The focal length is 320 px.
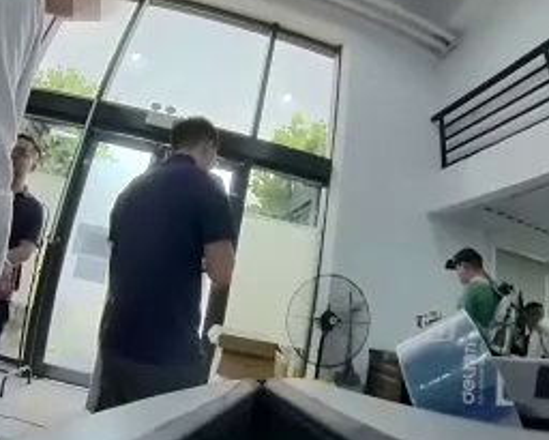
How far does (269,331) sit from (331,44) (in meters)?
3.633

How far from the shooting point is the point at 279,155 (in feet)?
11.085

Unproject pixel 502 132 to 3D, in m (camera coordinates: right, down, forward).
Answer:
(2.448, -0.947, 3.038)

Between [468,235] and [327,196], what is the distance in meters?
1.891

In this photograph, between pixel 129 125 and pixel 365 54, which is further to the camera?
pixel 365 54

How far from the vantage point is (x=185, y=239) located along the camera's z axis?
40.62 inches

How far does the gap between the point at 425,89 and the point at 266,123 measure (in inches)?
90.18

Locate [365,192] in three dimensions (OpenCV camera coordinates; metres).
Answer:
(0.965, -0.296, 3.364)

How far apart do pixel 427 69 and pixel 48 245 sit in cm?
505.7

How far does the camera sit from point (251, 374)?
7.825 ft

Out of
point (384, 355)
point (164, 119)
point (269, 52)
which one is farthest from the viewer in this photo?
point (269, 52)

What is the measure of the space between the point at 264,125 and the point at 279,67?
0.856 meters

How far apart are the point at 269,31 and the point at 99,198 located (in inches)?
112.75

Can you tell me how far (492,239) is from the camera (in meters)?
3.807

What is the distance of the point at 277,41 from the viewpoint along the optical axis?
3.806 meters

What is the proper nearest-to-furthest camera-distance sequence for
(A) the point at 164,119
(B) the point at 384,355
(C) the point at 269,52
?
(B) the point at 384,355 < (A) the point at 164,119 < (C) the point at 269,52

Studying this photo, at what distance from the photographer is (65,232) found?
2.655m

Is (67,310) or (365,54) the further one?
(365,54)

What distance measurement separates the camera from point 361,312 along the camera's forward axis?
2.972m

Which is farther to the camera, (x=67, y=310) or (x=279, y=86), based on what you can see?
(x=279, y=86)

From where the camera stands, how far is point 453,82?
380.6cm

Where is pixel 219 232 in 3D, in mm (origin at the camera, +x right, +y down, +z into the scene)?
(-180, 43, 1056)

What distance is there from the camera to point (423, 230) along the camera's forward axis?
11.423 feet
